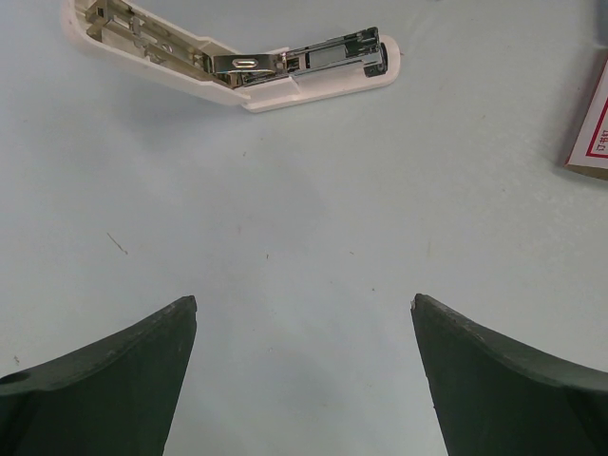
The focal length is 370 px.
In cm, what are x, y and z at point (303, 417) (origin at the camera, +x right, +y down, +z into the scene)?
(-0.2, 12.0, 23.7)

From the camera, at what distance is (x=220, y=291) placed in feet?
0.84

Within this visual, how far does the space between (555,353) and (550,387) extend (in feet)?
0.54

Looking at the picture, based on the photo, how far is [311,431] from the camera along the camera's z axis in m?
0.24

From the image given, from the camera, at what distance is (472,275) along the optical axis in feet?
0.69

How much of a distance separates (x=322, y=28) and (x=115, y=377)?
0.770 feet

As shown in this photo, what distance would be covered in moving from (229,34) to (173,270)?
172mm

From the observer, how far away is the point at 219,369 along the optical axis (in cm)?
25.5

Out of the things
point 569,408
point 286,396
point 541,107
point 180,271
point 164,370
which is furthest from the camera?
point 180,271

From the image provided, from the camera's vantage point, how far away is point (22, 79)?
31.5 centimetres

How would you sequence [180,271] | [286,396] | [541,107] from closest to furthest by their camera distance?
1. [541,107]
2. [286,396]
3. [180,271]

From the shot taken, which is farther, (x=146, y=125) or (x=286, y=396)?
(x=146, y=125)

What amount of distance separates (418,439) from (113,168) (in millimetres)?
284

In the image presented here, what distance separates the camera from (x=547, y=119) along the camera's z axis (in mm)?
203

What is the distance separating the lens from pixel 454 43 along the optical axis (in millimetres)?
218

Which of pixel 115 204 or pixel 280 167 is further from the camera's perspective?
pixel 115 204

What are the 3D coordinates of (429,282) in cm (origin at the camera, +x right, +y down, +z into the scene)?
(7.2, 3.0, 21.8)

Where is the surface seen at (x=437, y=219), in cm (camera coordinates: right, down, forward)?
(7.6, -0.7, 21.8)

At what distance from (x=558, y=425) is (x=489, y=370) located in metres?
0.02

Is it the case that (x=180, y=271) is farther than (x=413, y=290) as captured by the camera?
Yes

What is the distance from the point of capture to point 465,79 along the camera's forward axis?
21.6cm

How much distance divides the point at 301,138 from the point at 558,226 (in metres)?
0.16

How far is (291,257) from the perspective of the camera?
24.2 centimetres
